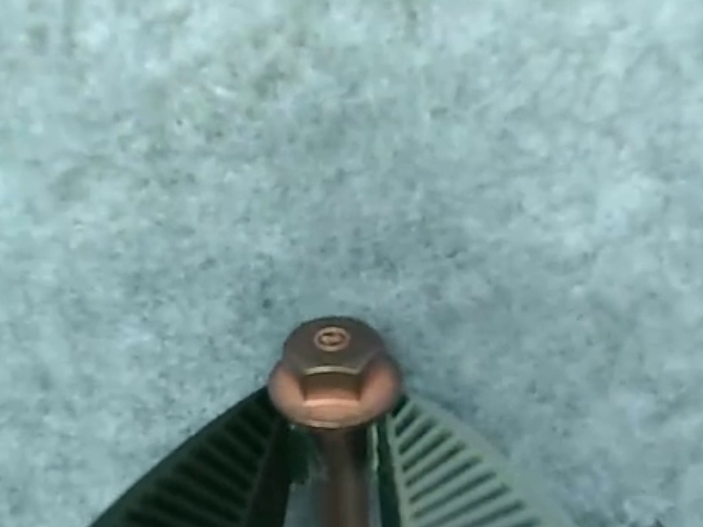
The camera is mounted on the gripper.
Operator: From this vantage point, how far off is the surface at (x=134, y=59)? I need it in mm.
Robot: Around 89 millimeters.
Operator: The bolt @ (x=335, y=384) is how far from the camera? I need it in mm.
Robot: About 102 millimeters.
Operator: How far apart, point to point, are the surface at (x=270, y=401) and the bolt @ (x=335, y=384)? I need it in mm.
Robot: They're about 18 millimeters apart.
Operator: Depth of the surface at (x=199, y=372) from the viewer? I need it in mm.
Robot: It's about 108 millimeters away.
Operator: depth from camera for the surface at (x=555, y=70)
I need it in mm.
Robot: Around 88 millimeters.
